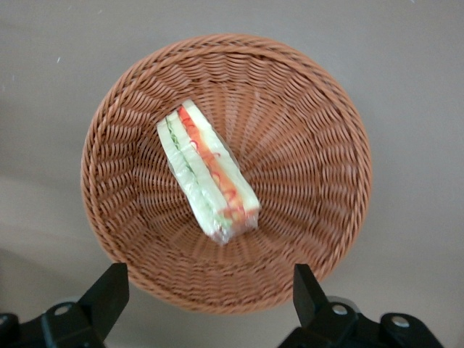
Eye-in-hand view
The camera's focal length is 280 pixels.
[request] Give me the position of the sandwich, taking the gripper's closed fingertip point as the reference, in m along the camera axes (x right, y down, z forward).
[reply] (-0.010, -0.055, 0.069)
